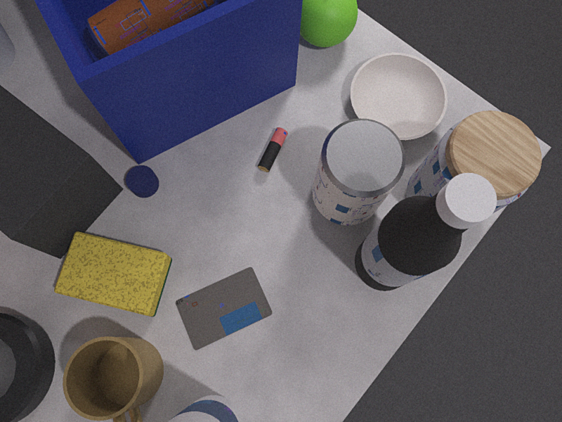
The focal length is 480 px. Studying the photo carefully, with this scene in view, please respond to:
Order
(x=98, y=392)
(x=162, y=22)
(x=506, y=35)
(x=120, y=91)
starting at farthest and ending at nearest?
(x=506, y=35)
(x=162, y=22)
(x=98, y=392)
(x=120, y=91)

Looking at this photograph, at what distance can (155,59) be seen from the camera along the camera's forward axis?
383 mm

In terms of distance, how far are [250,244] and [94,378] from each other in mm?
197

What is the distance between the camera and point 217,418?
0.354m

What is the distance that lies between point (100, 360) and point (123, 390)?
0.121 feet

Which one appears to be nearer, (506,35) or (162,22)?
(162,22)

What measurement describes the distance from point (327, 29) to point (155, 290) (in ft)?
1.074

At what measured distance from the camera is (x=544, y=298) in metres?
1.301

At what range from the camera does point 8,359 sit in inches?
16.72

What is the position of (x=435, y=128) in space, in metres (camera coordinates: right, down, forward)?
(0.176, -0.094, 0.542)

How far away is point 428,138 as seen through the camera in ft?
1.767

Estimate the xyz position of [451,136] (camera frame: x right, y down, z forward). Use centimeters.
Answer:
(14.3, -6.3, 40.1)

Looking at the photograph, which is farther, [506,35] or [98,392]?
[506,35]

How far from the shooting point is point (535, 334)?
4.185 feet

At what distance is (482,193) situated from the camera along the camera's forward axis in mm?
278

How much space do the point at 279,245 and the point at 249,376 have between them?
134 mm

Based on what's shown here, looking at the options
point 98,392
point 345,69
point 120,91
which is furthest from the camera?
point 345,69

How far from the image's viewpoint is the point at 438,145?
42.5 centimetres

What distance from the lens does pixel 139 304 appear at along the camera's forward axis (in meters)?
0.456

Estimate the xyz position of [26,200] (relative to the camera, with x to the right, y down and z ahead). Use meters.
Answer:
(-0.219, -0.009, 0.410)

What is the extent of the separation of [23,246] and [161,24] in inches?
10.79

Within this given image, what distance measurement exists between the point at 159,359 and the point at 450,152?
1.076ft

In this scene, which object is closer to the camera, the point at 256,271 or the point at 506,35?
the point at 256,271
